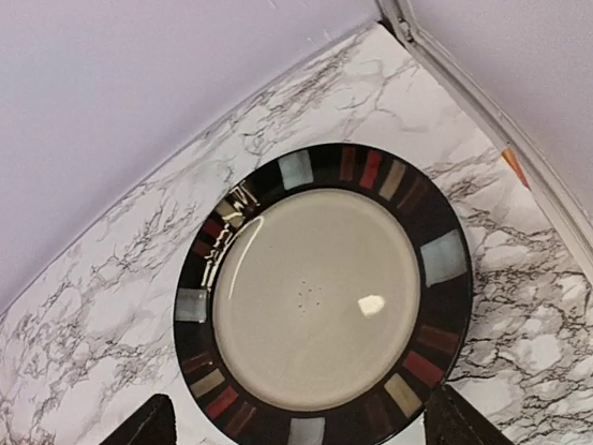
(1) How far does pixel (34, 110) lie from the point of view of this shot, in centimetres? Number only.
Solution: 34.5
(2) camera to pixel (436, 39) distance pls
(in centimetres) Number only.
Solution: 32.6
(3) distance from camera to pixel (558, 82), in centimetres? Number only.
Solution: 17.4
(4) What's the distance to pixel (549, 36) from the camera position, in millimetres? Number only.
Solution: 155
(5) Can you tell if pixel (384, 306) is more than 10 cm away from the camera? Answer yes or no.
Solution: Yes.
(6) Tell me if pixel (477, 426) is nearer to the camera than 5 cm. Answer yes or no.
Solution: No.
